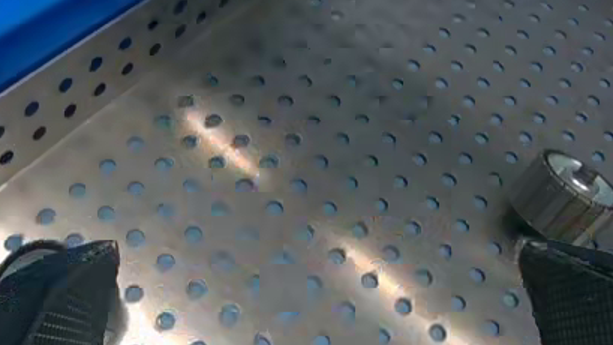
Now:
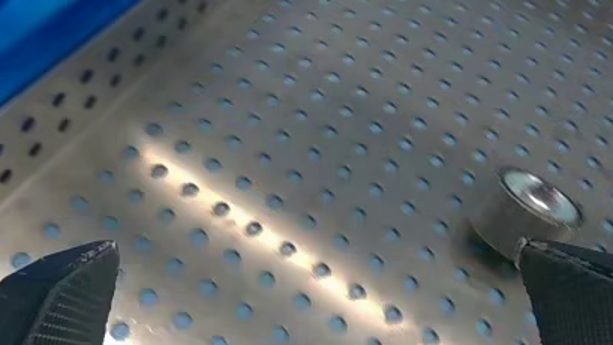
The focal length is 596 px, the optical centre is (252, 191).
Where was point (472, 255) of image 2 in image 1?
[507, 232]
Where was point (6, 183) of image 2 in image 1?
[71, 118]
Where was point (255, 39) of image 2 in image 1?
[314, 6]
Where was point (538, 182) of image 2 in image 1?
[581, 166]
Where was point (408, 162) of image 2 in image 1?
[453, 137]
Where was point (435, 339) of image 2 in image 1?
[463, 305]
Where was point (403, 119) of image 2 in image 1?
[453, 95]
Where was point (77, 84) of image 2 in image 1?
[144, 31]
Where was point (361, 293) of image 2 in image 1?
[396, 254]
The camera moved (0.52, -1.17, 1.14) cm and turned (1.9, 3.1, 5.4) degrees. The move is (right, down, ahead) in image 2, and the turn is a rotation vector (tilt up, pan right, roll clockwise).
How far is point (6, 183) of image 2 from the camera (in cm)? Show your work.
Match in image 1: (71, 118)
Lens distortion: small
With the camera's turn undone = (71, 118) rotated by (-1.9, -3.1, -5.4) degrees = (31, 156)
Parallax in y = 156 - 183 = -27 px
Pixels from centre = 156 - 191 = -35 px
Depth = (focal length · move down - pixels from centre · move ahead) / parallax = (596 · (-1.17) - (-35) · 1.14) / (-27) = (-697.32 - (-39.9)) / (-27) = -657.42 / (-27) = 24.3 cm
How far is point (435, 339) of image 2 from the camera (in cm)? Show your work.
Match in image 1: (463, 305)
Lens distortion: small
With the camera's turn undone = (463, 305) rotated by (-1.9, -3.1, -5.4) degrees = (439, 305)
Parallax in y = 305 - 339 = -34 px
Pixels from centre = 305 - 191 = 114 px
Depth = (focal length · move down - pixels from centre · move ahead) / parallax = (596 · (-1.17) - 114 · 1.14) / (-34) = (-697.32 - 129.96) / (-34) = -827.28 / (-34) = 24.3 cm
